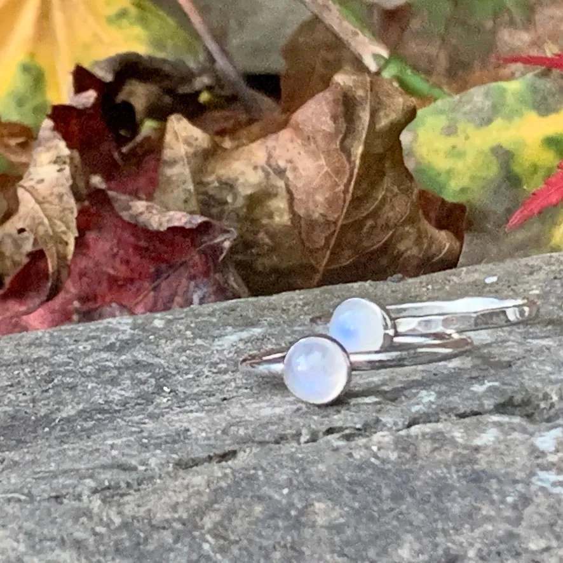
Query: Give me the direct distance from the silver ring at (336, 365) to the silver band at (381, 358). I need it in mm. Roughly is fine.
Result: Approximately 9 mm.
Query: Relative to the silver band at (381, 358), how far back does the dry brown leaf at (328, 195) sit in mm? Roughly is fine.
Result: The dry brown leaf at (328, 195) sits 26 mm further back.
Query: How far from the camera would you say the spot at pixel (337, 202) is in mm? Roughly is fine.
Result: It's 138 mm away.
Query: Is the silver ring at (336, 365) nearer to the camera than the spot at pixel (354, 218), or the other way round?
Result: Should be the silver ring at (336, 365).
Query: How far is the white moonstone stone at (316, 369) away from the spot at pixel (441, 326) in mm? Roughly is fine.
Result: Around 19 mm, point to point.
